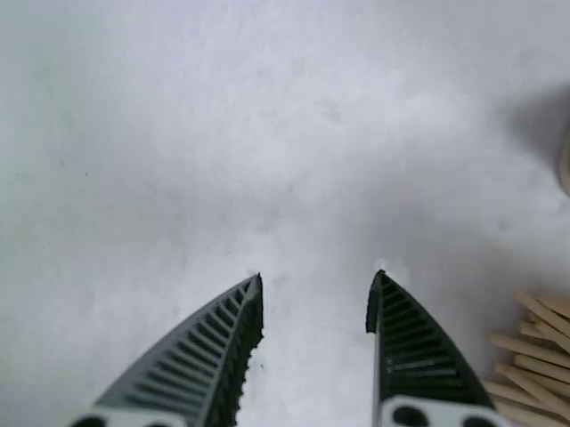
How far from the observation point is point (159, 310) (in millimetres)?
175

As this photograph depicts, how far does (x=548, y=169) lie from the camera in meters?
0.18

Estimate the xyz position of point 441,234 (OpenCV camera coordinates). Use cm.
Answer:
(7.1, 1.1, 17.6)

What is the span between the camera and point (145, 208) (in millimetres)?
176

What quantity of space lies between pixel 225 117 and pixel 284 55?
3.8 cm

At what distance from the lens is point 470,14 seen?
0.18 meters

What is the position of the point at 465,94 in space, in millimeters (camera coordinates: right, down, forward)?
(83, -50, 178)

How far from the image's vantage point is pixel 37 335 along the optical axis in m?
0.18

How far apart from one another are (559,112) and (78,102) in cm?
21.1

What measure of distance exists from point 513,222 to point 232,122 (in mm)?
129

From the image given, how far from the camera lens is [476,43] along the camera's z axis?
17.9 cm

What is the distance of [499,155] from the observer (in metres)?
0.18

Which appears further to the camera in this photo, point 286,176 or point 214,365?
point 286,176

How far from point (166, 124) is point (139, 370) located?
4.55 inches

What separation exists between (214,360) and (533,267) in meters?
0.15

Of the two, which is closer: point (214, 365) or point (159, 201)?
point (214, 365)

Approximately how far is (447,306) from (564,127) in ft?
0.31

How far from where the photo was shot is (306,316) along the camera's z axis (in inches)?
6.86

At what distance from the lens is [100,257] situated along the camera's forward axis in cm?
17.7

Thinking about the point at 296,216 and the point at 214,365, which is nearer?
the point at 214,365

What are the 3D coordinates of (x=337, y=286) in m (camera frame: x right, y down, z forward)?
(0.026, 0.033, 0.175)
